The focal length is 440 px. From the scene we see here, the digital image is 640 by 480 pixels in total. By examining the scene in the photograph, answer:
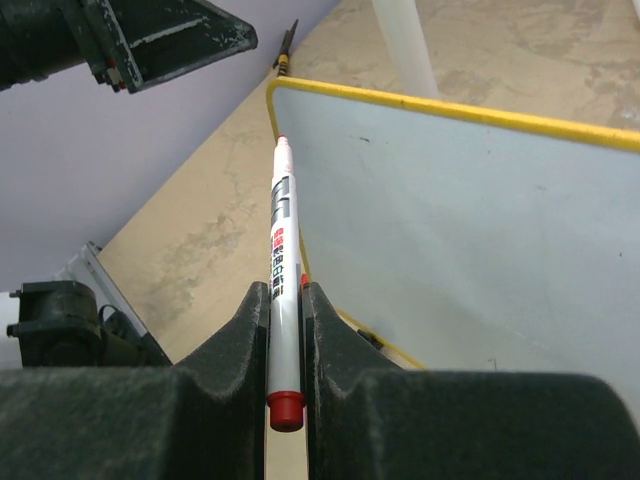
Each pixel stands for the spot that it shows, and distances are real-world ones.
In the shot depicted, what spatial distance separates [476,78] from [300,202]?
31.1 centimetres

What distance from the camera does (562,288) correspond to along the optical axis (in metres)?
0.213

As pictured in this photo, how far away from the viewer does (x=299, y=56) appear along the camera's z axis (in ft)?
2.428

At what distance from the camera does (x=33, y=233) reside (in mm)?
625

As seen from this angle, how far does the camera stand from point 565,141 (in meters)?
0.178

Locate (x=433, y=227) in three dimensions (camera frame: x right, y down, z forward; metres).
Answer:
(0.065, -0.007, 0.255)

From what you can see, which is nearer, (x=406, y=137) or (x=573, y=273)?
(x=573, y=273)

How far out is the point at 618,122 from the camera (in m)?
0.412

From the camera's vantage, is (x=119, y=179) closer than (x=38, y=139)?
No

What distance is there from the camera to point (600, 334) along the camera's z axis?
211mm

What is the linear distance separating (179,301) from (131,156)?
28.6 centimetres

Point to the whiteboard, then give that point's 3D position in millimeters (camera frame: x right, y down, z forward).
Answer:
(509, 230), at (92, -5, 218)

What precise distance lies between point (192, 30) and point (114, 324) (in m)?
0.409

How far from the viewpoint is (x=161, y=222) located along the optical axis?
2.110 ft

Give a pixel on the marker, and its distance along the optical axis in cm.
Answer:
[284,230], 15.6 cm

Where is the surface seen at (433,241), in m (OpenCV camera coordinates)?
(0.067, 0.001, 0.261)

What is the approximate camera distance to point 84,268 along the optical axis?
25.97 inches

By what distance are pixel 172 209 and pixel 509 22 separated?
0.521 metres

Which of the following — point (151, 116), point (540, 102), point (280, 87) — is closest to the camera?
point (280, 87)
